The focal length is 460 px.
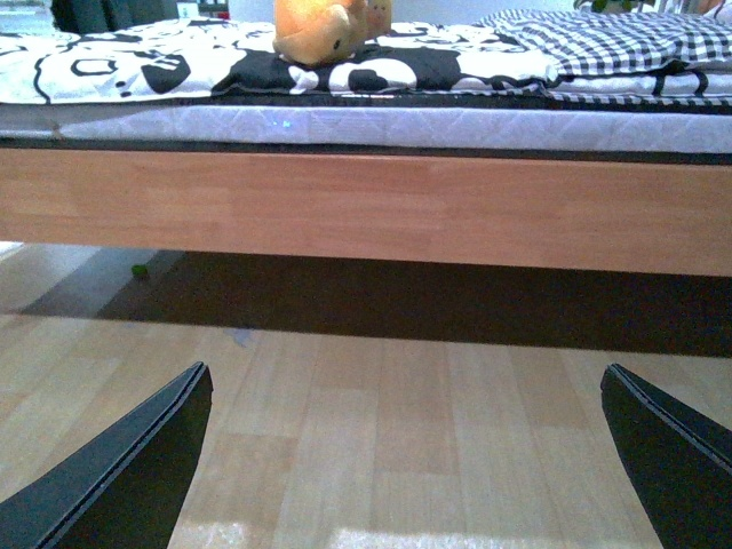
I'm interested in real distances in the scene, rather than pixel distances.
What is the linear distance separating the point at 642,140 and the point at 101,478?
749mm

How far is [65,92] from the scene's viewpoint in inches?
26.77

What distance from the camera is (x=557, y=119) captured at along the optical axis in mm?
634

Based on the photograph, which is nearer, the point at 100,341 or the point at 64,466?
the point at 64,466

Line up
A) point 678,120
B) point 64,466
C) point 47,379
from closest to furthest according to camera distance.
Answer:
1. point 64,466
2. point 678,120
3. point 47,379

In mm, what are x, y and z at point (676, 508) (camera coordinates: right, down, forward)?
(55, 41, 80)

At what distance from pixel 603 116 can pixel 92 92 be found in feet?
2.445

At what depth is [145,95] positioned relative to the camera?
678 mm

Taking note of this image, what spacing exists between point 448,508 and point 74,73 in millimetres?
842

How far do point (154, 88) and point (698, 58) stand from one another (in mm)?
786

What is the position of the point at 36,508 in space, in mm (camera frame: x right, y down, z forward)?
(-45, 31, 61)

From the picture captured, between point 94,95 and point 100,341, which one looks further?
point 100,341

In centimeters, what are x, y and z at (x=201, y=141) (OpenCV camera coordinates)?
(-25.5, -21.5, 70.5)

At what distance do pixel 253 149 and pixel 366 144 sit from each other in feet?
0.572

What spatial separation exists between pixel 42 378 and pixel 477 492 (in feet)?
2.653

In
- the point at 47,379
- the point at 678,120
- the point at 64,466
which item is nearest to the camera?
the point at 64,466

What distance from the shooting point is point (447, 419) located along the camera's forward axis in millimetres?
788

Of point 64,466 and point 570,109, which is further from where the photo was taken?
point 570,109

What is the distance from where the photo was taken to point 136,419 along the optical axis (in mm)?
79

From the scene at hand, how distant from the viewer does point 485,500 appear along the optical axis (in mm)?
649

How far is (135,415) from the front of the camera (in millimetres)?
80

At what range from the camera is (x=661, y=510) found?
3.30 inches

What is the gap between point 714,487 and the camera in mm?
72
